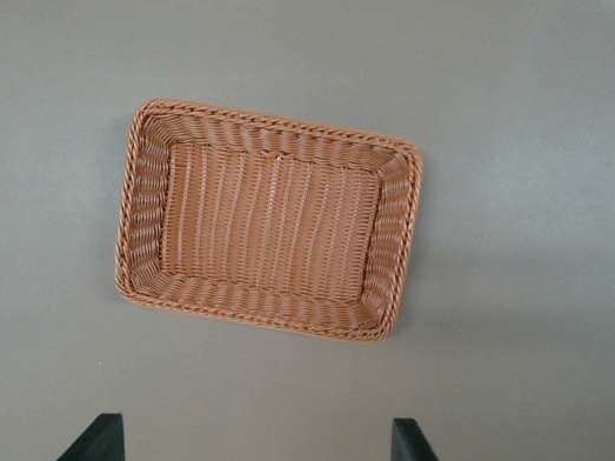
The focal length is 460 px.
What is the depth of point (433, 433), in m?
0.634
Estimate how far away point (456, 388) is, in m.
0.626
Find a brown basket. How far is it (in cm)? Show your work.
Position in the image: (261, 219)
Edges: (122, 196), (410, 245)
Size in pixels = √((410 − 122)² + (245 − 196)²) = 292 px
Physical size ≈ 34.6 cm
Distance = focal length × physical size ÷ size in pixels = 460 × 34.6 ÷ 292 = 54.5 cm
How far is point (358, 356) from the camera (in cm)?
62.4
